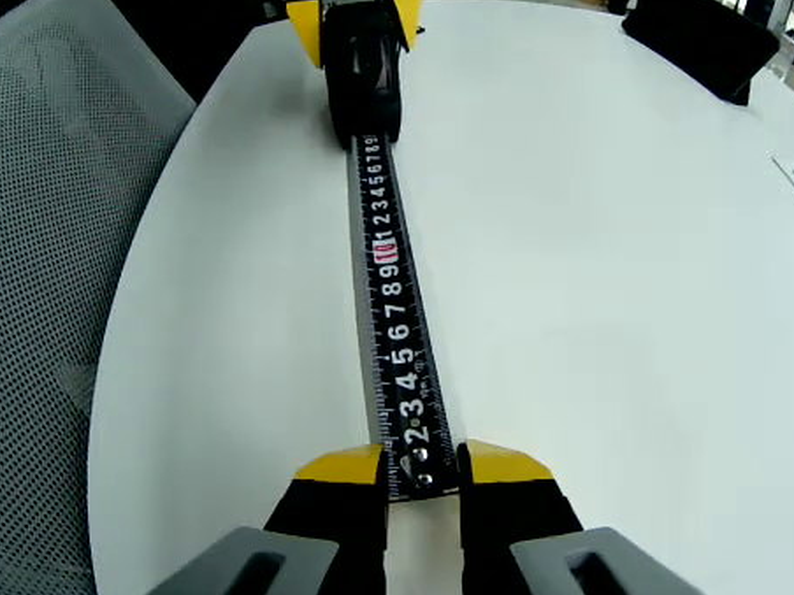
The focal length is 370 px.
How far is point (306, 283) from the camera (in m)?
0.168
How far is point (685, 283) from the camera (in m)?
0.162
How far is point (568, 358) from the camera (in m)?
0.142
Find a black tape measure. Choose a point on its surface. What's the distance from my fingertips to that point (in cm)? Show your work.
Where the fingertips would meet: at (423, 440), depth ≈ 12.5 cm
Black tape measure: at (417, 437), depth ≈ 11.3 cm
Forward = object depth - fingertip depth = 11.3 - 12.5 = -1.2 cm
Right of the fingertips ≈ -0.3 cm
Down from the fingertips ≈ -0.7 cm
Straight-line distance = √(forward² + right² + down²) = √((-1.2)² + (-0.3)² + (-0.7)²) = 1.4 cm
